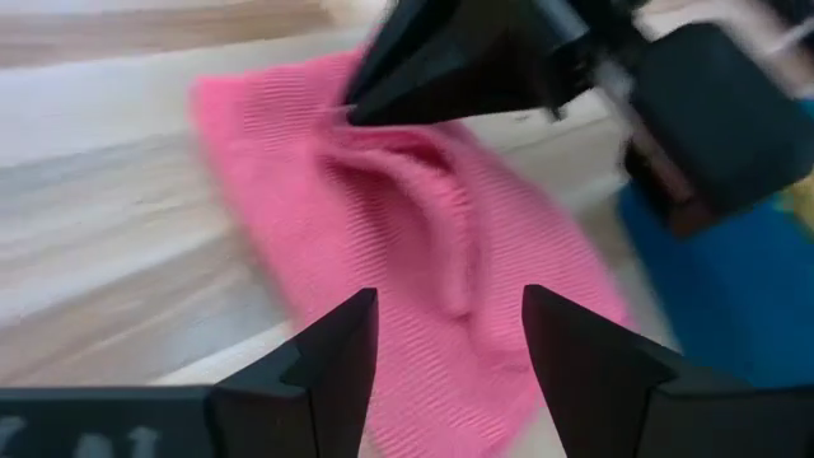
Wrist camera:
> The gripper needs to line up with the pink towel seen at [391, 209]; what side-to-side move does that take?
That's 18 millimeters left.
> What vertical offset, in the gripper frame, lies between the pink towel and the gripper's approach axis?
Estimate: 10 millimeters up.
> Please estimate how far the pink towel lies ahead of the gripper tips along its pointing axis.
Roughly 54 millimeters.
